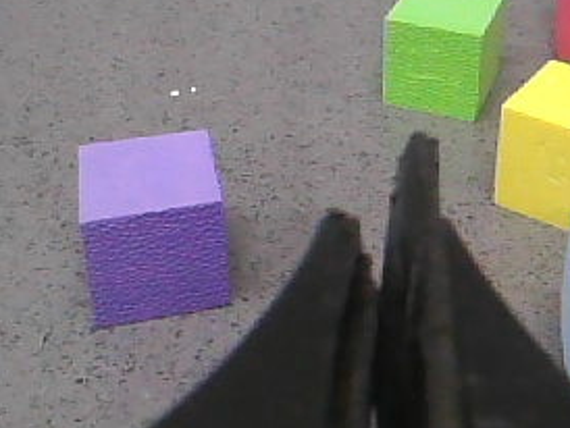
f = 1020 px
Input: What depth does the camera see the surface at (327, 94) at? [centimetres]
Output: About 63.4 centimetres from the camera.
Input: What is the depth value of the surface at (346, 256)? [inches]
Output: The depth is 4.4 inches.
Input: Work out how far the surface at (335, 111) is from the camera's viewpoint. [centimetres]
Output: Estimated at 61.8 centimetres.
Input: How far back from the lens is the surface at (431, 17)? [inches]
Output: Somewhere near 23.0 inches.
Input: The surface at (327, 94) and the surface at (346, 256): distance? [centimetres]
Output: Around 52.8 centimetres, point to point.
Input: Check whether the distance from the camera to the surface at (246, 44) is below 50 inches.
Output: Yes
